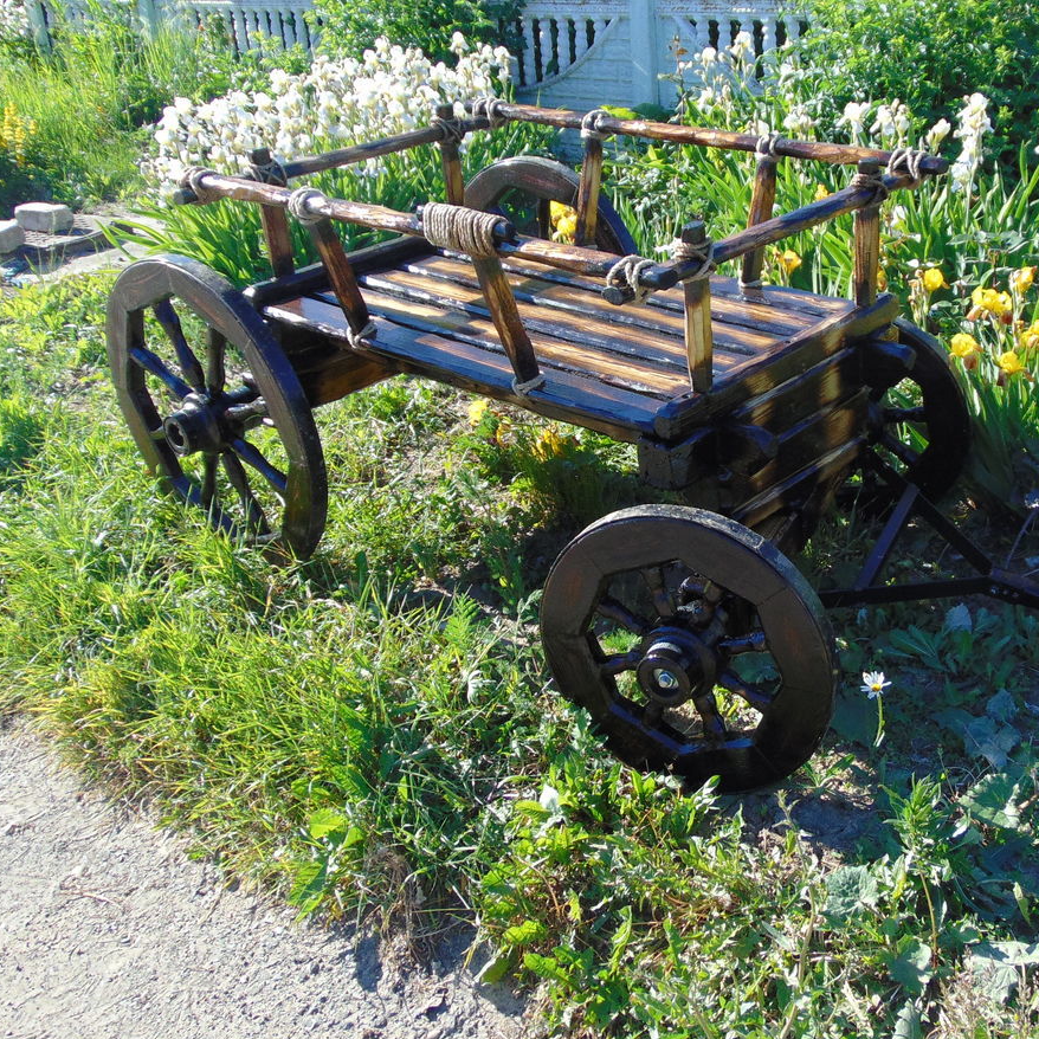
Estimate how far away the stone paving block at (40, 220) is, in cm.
652.3
